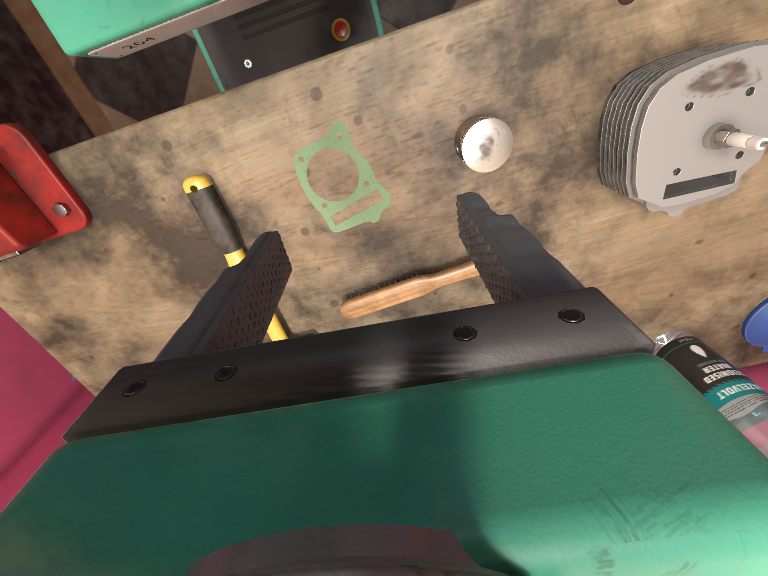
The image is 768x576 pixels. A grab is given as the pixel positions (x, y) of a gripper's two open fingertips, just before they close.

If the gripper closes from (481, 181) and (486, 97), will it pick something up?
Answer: Yes

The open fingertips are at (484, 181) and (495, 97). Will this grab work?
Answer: Yes

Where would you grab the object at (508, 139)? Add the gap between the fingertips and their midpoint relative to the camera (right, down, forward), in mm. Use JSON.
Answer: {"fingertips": [[461, 172], [500, 109]], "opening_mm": 77, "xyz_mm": [111, -168, 401]}

